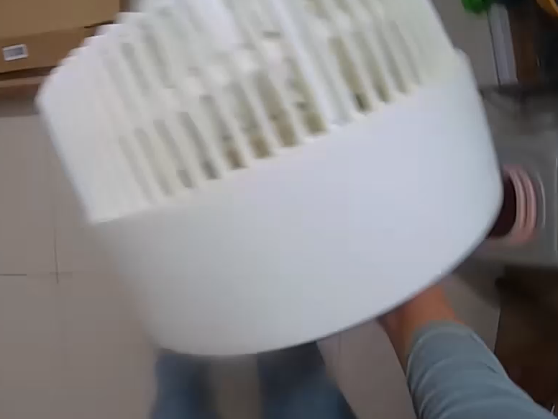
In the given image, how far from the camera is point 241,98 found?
146 mm

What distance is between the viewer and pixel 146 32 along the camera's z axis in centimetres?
14.2

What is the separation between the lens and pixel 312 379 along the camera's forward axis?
694mm

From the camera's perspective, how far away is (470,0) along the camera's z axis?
4.012 feet

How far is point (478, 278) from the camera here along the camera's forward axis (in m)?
1.587

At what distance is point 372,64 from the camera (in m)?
0.153

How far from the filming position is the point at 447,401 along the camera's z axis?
0.818 feet
